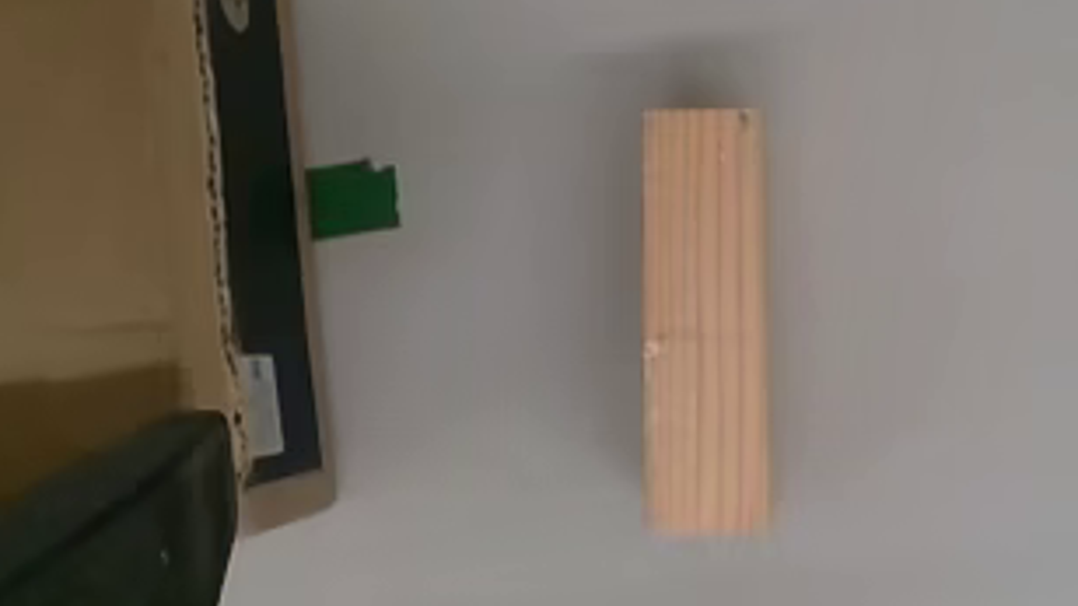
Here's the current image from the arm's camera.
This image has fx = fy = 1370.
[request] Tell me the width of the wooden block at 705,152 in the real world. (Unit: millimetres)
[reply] The wooden block at 705,152: about 35 mm.
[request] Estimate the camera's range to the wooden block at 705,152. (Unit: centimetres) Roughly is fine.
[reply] Close to 41 cm.
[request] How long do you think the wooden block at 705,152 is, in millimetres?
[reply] Probably 125 mm.
